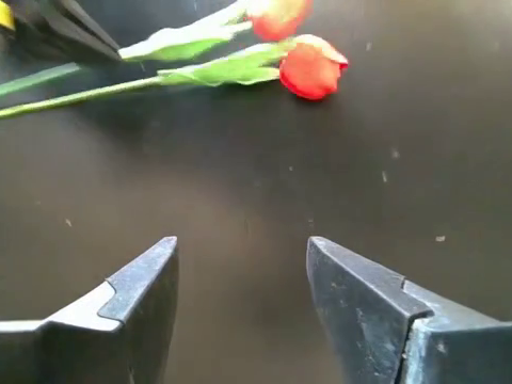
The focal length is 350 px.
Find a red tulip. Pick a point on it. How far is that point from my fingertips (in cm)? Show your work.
Where the fingertips would meet: pixel (252, 251), depth ≈ 10.9 cm
Red tulip: pixel (314, 64), depth ≈ 27.0 cm
Ahead = object depth - fingertip depth = 27.0 - 10.9 = 16.1 cm
Right of the fingertips ≈ 6.4 cm
Down from the fingertips ≈ -11.8 cm
Distance = √(ahead² + right² + down²) = √(16.1² + 6.4² + (-11.8)²) = 21.0 cm
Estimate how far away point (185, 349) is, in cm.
26.3
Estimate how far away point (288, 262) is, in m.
0.26
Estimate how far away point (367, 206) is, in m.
0.26
